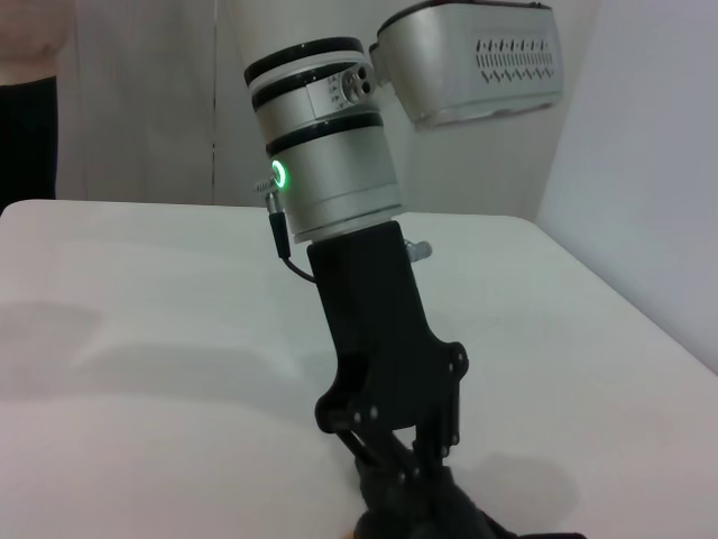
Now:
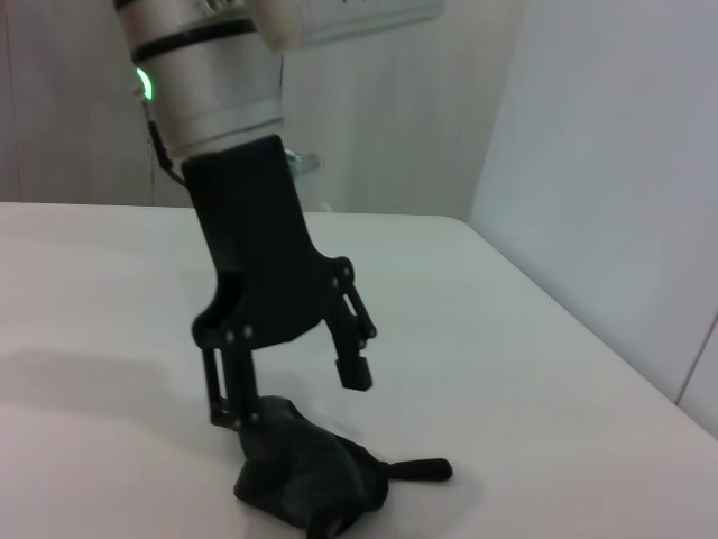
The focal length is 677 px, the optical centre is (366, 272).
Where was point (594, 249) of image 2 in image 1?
[673, 250]
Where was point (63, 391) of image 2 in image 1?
[142, 386]
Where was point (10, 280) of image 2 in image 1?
[88, 276]
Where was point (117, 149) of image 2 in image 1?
[179, 149]
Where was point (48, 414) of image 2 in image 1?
[129, 410]
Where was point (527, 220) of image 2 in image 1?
[600, 219]
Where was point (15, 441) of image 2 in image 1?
[97, 436]
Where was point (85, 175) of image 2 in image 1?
[149, 174]
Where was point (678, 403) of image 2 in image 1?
out of view
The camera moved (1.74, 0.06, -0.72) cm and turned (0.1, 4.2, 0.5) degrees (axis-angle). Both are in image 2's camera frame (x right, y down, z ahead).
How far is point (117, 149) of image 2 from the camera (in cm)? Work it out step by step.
Same point in image 1: (179, 149)
Lens distortion: small
Without the rotation = (179, 149) rotated by (-0.1, -4.2, -0.5) degrees = (123, 149)
Disparity in x = 123 - 117 = 6 px, too small to triangulate
Depth: about 177.2 cm
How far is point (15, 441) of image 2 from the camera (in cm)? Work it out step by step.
Same point in image 1: (97, 436)
Lens distortion: small
Without the rotation = (97, 436) rotated by (-0.1, -4.2, -0.5) degrees = (39, 445)
Disparity in x = 39 - 15 = 24 px
Pixels from centre = 39 - 366 = -327 px
Depth = (focal length * move right - pixels from centre * move ahead) / disparity = (677 * 1.74 - (-327) * (-0.72)) / 24 = (1177.98 - 235.44) / 24 = 942.54 / 24 = 39.3 cm
